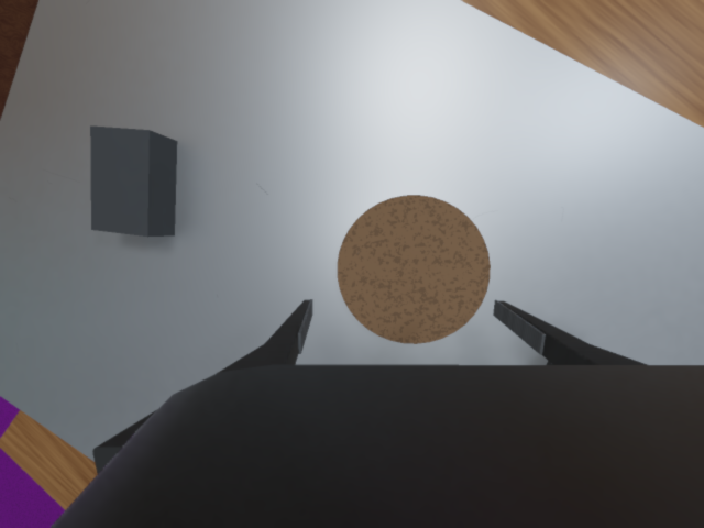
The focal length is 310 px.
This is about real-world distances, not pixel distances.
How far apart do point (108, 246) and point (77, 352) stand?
9.6cm

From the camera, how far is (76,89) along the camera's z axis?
0.23 m

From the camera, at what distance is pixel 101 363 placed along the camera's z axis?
0.825 feet

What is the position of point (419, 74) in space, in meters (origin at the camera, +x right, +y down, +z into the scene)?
(0.042, -0.118, 0.191)

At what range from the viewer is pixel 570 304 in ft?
0.64

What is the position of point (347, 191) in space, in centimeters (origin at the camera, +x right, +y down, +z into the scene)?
(-0.3, -4.9, 20.6)

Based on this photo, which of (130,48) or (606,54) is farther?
(130,48)

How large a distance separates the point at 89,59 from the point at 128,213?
123mm

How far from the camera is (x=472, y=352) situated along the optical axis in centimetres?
20.6

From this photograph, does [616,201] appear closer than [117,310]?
Yes

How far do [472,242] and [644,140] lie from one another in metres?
0.11

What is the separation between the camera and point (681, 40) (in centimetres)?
17.1

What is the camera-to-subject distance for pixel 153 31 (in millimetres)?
213

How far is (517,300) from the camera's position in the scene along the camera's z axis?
0.20 m

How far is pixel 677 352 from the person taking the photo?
0.19m

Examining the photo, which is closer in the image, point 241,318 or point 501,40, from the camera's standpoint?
point 501,40

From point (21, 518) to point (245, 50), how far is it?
2247mm
